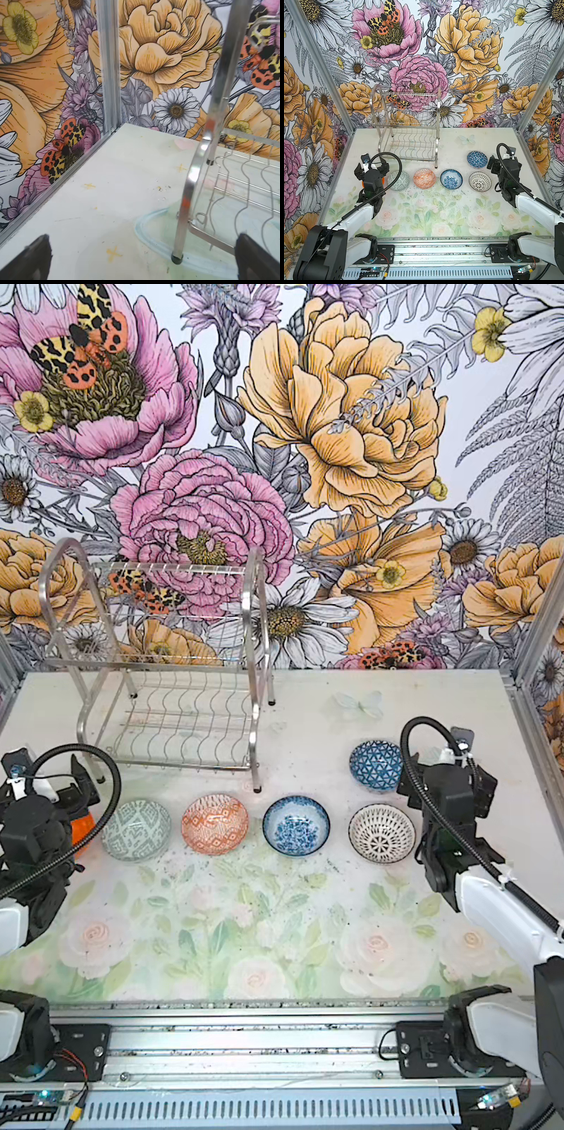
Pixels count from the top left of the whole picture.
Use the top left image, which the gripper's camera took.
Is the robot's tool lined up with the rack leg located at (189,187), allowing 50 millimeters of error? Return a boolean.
false

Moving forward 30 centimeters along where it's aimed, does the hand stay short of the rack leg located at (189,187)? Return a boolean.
false

